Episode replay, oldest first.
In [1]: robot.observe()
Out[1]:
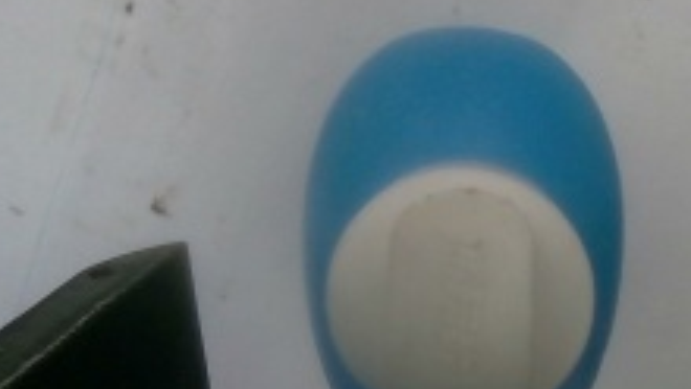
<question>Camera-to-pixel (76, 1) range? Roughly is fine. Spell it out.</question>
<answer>two hundred eighty millimetres</answer>
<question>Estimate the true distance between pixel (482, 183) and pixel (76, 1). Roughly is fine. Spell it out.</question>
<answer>two hundred thirty-five millimetres</answer>
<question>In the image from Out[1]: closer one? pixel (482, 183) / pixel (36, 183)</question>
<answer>pixel (482, 183)</answer>
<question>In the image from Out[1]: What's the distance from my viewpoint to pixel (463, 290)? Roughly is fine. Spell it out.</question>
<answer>eighty-two millimetres</answer>
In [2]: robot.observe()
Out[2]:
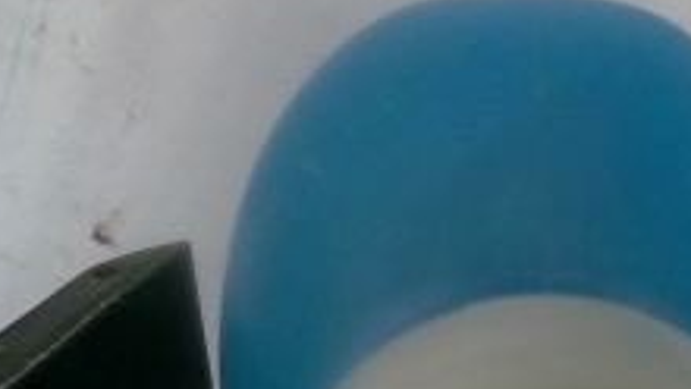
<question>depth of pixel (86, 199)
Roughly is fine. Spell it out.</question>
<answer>two hundred thirty-two millimetres</answer>
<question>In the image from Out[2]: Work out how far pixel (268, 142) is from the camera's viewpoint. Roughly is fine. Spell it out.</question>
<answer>two hundred eight millimetres</answer>
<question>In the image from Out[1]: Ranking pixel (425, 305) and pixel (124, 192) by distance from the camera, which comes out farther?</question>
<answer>pixel (124, 192)</answer>
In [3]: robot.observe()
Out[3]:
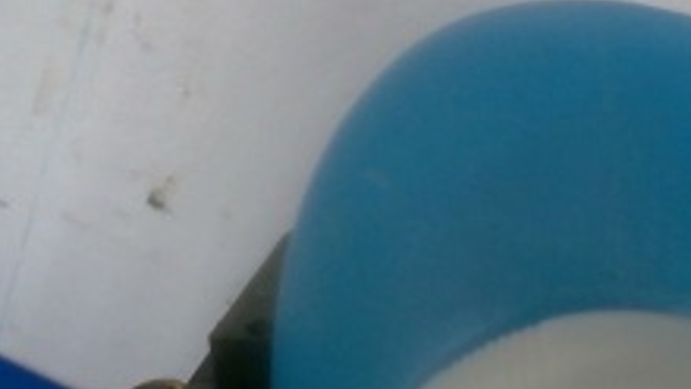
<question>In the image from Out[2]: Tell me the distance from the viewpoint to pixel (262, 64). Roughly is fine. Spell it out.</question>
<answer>two hundred fourteen millimetres</answer>
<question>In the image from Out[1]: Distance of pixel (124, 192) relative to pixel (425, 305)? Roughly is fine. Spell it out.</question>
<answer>two hundred twenty-six millimetres</answer>
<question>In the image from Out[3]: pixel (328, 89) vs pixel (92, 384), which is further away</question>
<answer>pixel (92, 384)</answer>
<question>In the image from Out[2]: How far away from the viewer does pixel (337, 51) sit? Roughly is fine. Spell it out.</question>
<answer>two hundred six millimetres</answer>
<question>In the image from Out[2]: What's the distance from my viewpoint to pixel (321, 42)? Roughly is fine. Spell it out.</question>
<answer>two hundred ten millimetres</answer>
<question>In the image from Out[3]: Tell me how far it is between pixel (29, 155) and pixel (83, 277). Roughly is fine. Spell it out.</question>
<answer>forty-six millimetres</answer>
